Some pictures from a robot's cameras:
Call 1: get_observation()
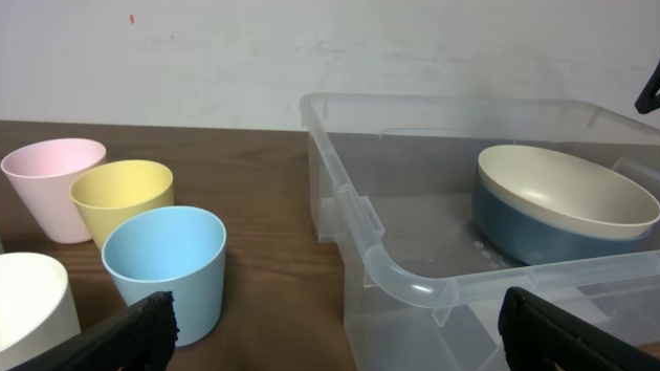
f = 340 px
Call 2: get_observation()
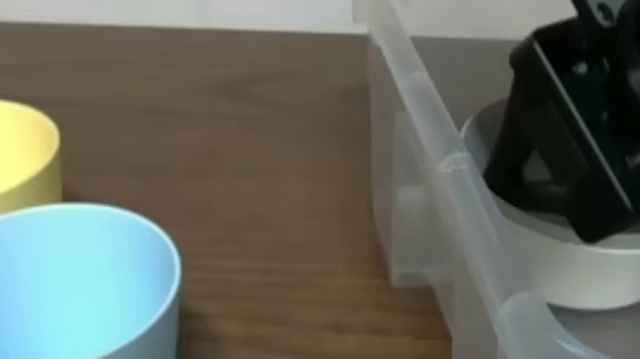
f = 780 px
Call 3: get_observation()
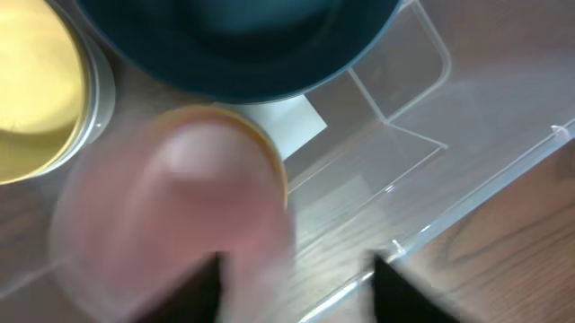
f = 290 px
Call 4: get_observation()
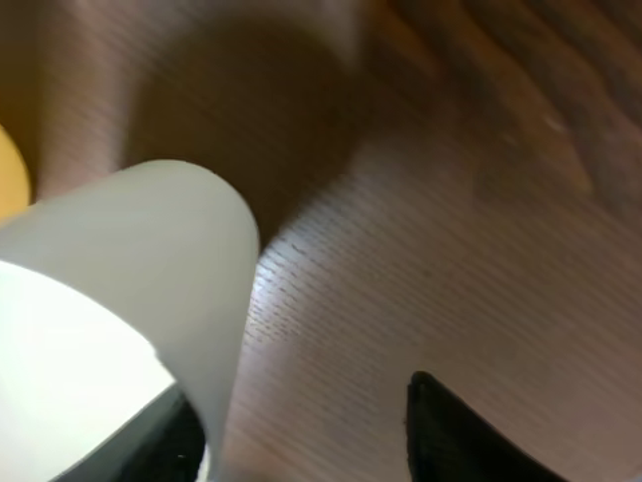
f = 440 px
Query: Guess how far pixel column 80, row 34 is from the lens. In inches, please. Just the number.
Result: 5.1
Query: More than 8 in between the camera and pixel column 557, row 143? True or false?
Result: False.
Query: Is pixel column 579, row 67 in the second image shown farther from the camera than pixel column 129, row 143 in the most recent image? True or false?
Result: True.
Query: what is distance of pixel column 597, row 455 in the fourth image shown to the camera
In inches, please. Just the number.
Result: 7.5
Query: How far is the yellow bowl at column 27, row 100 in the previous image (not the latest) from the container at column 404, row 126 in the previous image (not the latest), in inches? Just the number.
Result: 11.1
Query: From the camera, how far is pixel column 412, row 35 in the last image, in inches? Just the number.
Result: 4.8
